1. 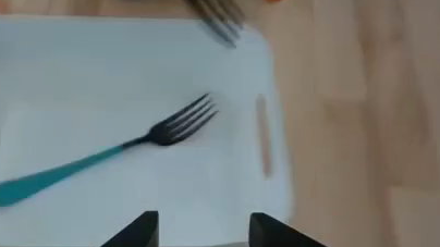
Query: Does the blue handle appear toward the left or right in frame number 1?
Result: left
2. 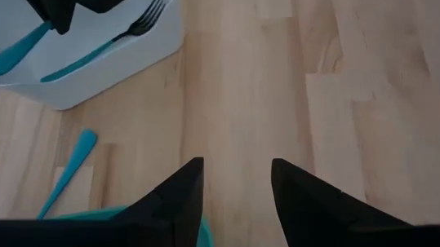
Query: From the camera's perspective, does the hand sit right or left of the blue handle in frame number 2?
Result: right
